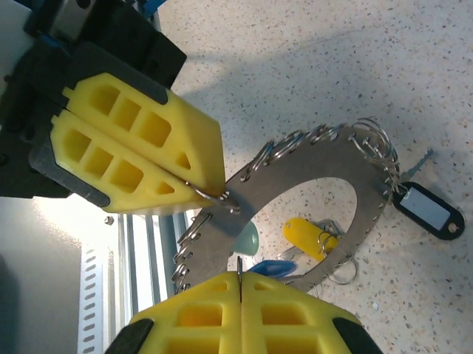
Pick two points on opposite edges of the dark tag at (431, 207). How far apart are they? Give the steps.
Physical span: about 2.2 cm
Edges: (419, 225), (439, 197)
Span in the image = sqrt((439 - 419)^2 + (225 - 197)^2) = 34 px
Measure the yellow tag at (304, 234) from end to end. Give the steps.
Physical span: about 4.1 cm
Edges: (286, 222), (329, 251)
Span in the image = sqrt((329 - 286)^2 + (251 - 222)^2) = 52 px
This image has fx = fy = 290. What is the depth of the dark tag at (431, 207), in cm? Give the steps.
Depth = focal length * physical span / span in the image = 290 * 2.2 / 34 = 18.8 cm
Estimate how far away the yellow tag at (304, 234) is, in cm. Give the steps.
Depth = focal length * physical span / span in the image = 290 * 4.1 / 52 = 22.9 cm
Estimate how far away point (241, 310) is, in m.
0.07
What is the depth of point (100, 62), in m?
0.10
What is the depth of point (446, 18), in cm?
24.2
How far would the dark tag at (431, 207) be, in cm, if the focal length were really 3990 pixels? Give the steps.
Depth = focal length * physical span / span in the image = 3990 * 2.2 / 34 = 258.2 cm
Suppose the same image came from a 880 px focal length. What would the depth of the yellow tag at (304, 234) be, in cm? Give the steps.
Depth = focal length * physical span / span in the image = 880 * 4.1 / 52 = 69.4 cm
